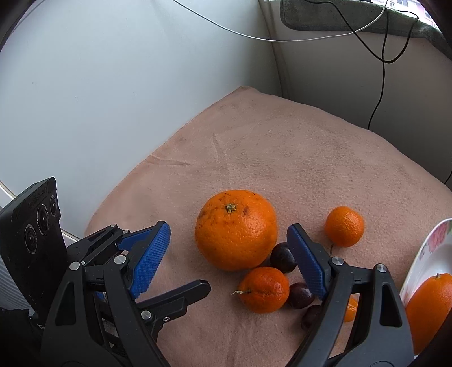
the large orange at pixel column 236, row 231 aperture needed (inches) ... 3
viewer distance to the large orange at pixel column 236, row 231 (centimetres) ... 12
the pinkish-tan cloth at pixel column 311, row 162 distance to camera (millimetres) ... 190
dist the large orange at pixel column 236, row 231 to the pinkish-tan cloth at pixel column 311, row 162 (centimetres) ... 13
